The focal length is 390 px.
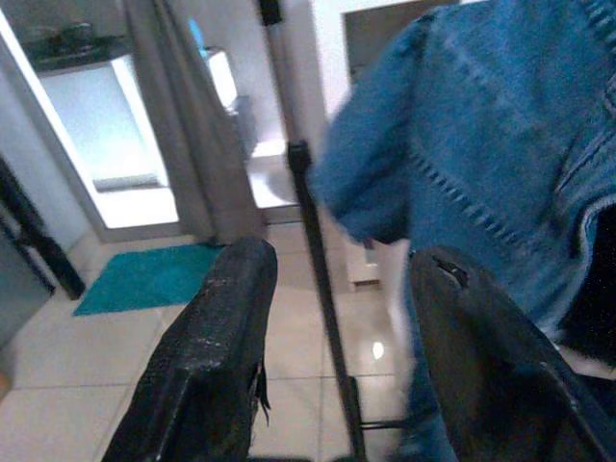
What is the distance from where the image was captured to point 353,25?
0.788 m

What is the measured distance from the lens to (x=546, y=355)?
61 millimetres

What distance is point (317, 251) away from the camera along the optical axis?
51.6 cm

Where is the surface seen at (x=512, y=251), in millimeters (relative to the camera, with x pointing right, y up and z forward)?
(132, -12, 252)

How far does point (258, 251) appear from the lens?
0.084 meters

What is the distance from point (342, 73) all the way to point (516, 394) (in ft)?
2.862

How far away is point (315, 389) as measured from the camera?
95.9 centimetres

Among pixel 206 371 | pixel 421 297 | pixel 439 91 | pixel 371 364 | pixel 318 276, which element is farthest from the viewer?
pixel 371 364

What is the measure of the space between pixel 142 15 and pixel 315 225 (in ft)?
2.956

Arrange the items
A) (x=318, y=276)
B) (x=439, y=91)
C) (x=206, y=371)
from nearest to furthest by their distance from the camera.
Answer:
1. (x=206, y=371)
2. (x=439, y=91)
3. (x=318, y=276)

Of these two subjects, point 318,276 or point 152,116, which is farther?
point 152,116

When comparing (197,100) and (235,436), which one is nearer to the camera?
(235,436)

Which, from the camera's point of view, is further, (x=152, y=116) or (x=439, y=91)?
(x=152, y=116)

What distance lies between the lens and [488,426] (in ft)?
0.219

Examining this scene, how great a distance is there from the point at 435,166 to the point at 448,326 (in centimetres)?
21.7

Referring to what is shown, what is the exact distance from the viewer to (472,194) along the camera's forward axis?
26.1 cm

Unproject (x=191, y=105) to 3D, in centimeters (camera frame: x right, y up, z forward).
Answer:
(-35.1, 37.3, 112.3)

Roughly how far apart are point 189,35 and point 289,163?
81.7 cm

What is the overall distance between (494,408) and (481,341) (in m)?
0.011

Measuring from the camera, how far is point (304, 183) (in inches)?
18.01

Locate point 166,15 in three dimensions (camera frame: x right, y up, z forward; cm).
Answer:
(-38.3, 57.6, 101.3)

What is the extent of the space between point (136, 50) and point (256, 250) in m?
1.193

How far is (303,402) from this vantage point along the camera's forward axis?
93.2 cm
